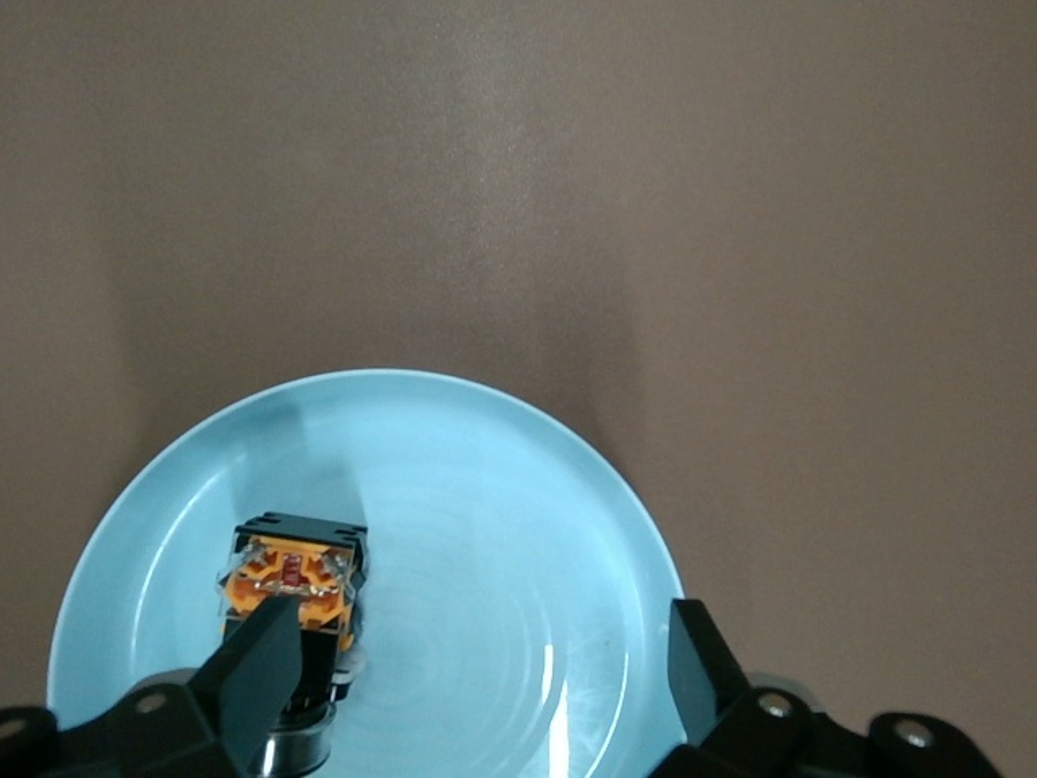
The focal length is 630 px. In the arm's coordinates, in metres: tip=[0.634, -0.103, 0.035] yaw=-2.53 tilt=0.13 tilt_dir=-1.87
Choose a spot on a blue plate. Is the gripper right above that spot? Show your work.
Blue plate: pixel (520, 590)
Where the gripper would land: (479, 591)
Error right in the picture ≈ 0.013 m
Error up in the picture ≈ -0.001 m
Picture right, in the arm's axes = (cos(yaw), sin(yaw)) = (cos(-2.53), sin(-2.53)) = (-0.819, -0.574)
Picture up, in the arm's axes = (-sin(yaw), cos(yaw)) = (0.574, -0.819)
Move = error right × picture right + error up × picture up = 0.013 × (-0.819, -0.574) + (-0.001) × (0.574, -0.819) = (-0.011, -0.007) m
Goal = tip + move = (0.634, -0.103) + (-0.011, -0.007) = (0.623, -0.110) m
Length of the move = √((-0.011)² + (-0.007)²) = 0.013 m
Lined up (within 0.02 m)? 0.013 < 0.02, so yes
